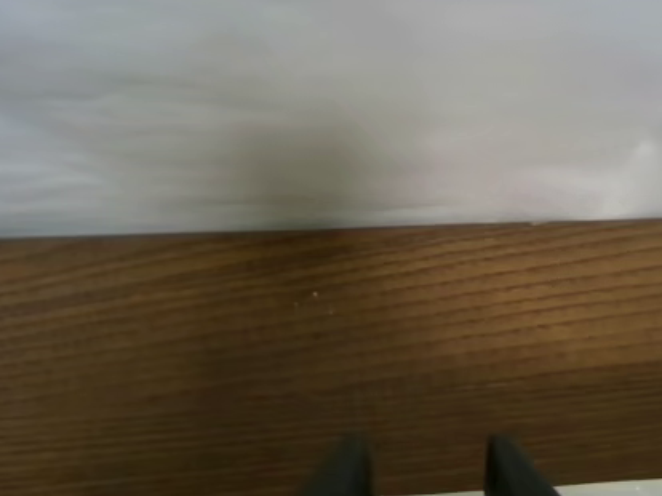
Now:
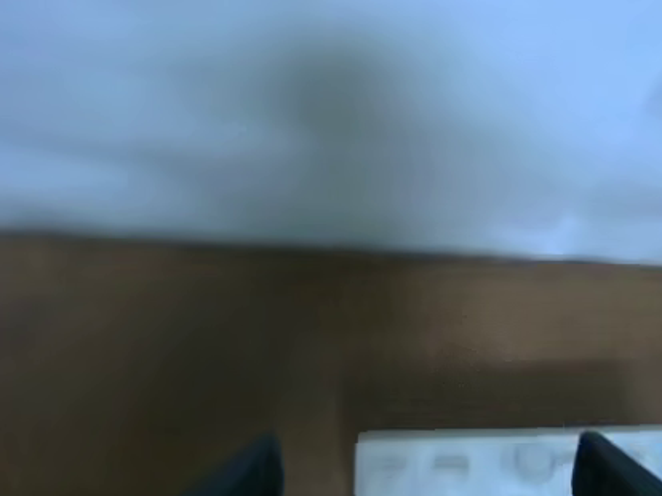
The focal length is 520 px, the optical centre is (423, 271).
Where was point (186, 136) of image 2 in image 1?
[13, 20]
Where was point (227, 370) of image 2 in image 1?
[136, 422]
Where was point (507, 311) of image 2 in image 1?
[560, 294]
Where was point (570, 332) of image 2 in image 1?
[655, 316]
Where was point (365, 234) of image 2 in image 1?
[341, 199]
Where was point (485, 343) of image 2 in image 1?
[535, 343]
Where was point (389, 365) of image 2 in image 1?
[394, 390]
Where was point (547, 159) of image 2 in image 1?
[625, 24]
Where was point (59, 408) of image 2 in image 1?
out of view
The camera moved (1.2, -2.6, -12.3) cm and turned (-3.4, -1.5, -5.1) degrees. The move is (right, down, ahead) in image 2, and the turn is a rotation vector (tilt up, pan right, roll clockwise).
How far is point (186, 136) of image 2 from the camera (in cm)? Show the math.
Match in image 1: (13, 20)
Lens distortion: small
Without the rotation = (13, 20) rotated by (3.4, 1.5, 5.1) degrees = (47, -50)
Shift in y = -50 - 136 = -186 px
Pixels from centre = -50 - 271 = -321 px
Depth = (focal length * move down - pixels from centre * move ahead) / shift = (520 * (-2.6) - (-321) * (-12.3)) / (-186) = (-1352 - 3948.3) / (-186) = -5300.3 / (-186) = 28.5 cm
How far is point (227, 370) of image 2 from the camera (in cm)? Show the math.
Match in image 1: (136, 422)
Lens distortion: small
Without the rotation = (136, 422) rotated by (3.4, 1.5, 5.1) degrees = (147, 363)
Shift in x = 147 - 227 = -80 px
Pixels from centre = 147 - 423 = -276 px
Depth = (focal length * move right - pixels from centre * move ahead) / shift = (520 * 1.2 - (-276) * (-12.3)) / (-80) = (624 - 3394.8) / (-80) = -2770.8 / (-80) = 34.6 cm
